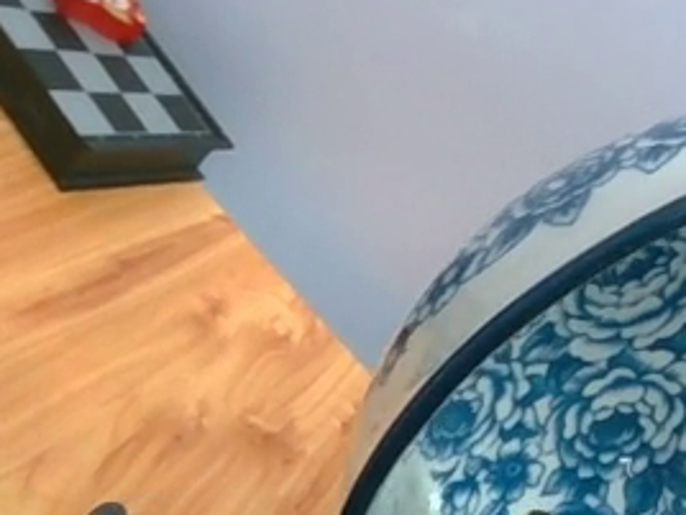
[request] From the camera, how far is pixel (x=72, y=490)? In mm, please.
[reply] 542 mm
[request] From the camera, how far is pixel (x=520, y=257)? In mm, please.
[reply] 120 mm
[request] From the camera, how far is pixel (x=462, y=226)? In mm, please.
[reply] 826 mm
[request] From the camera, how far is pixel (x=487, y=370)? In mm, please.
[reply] 161 mm
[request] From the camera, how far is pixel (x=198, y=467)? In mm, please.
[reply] 621 mm
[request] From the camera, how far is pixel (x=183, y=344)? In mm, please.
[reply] 690 mm
